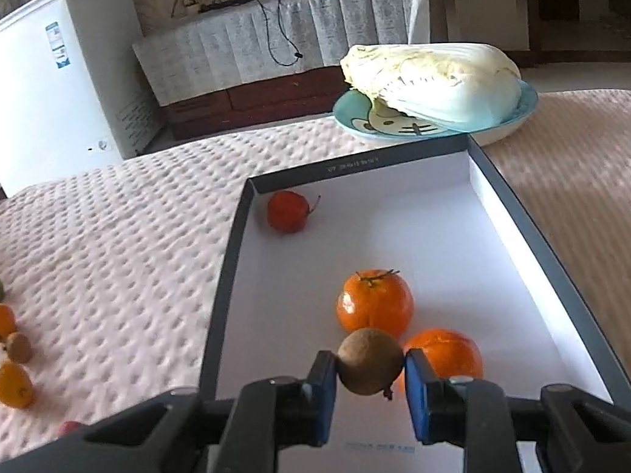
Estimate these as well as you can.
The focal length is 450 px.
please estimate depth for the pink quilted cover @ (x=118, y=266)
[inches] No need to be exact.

14 inches.

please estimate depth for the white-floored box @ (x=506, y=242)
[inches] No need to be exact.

11 inches.

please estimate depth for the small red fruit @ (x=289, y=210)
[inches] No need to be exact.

13 inches.

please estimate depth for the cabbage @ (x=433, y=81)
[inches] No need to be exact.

15 inches.

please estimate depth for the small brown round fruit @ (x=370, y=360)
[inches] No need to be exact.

5 inches.

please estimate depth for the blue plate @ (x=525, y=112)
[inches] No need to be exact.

15 inches.

